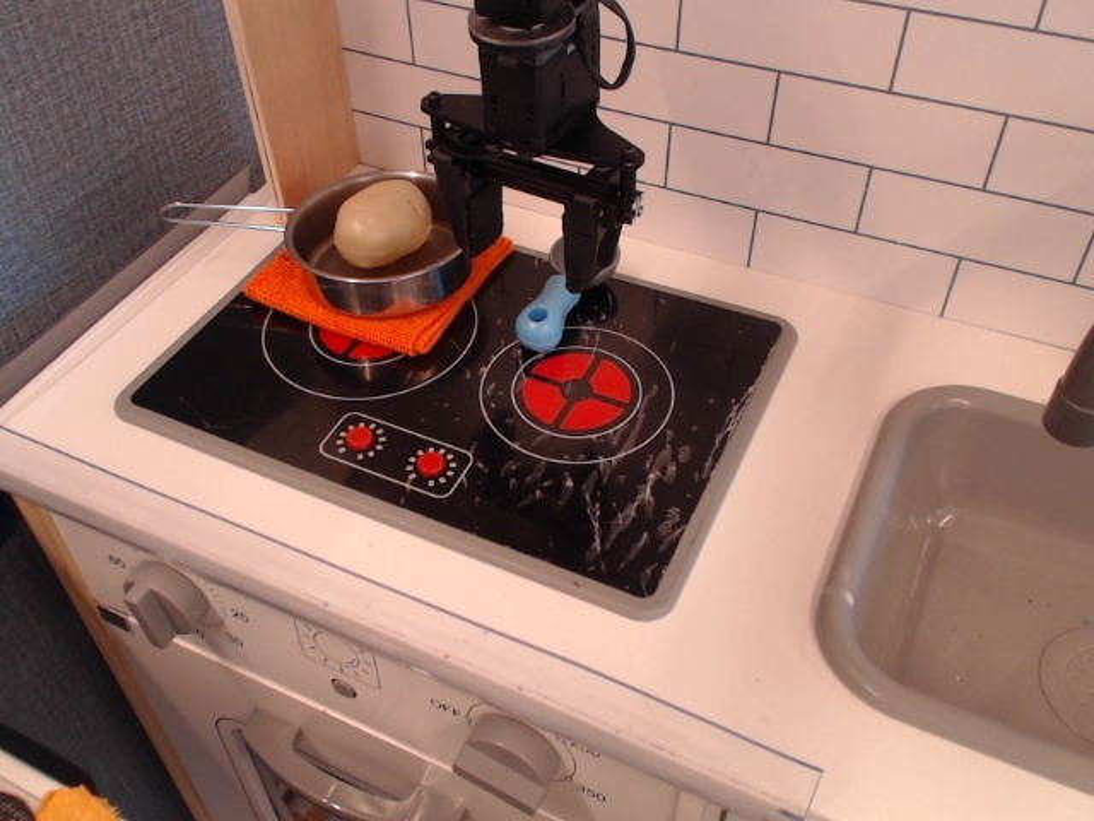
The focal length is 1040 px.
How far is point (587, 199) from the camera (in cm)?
40.9
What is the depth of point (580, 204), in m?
0.411
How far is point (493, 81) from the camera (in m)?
0.401
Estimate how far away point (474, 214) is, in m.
0.460
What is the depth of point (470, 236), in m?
0.464
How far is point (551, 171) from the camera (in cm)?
42.9
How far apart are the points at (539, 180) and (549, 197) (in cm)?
0.8
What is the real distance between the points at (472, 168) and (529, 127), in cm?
4.8
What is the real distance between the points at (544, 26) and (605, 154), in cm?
5.3
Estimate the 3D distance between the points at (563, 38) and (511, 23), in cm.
2.0
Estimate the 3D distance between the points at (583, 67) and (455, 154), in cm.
6.5
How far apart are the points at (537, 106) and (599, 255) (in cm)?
7.6
